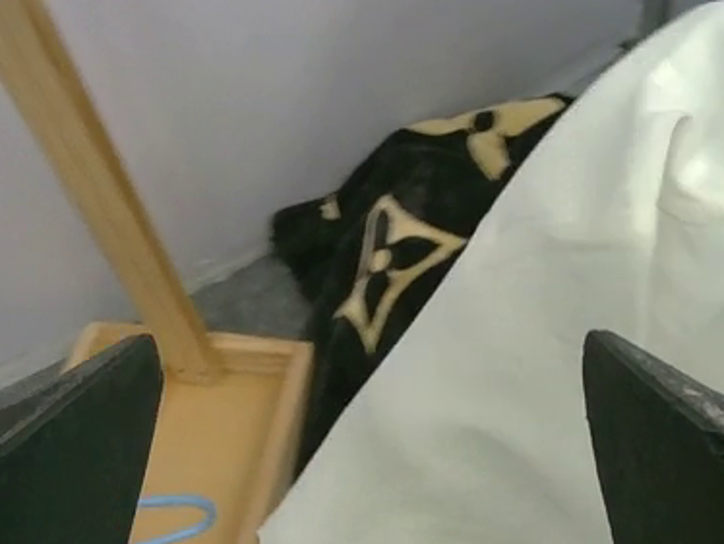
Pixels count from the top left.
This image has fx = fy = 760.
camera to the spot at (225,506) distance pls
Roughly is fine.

About 0.66 m from the camera.

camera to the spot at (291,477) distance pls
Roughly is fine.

About 0.66 m from the camera.

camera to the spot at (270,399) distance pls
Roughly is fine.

About 0.72 m from the camera.

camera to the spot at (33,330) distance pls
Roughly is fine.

About 0.78 m from the camera.

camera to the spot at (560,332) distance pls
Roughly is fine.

About 0.22 m from the camera.

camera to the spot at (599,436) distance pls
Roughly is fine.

About 0.14 m from the camera.

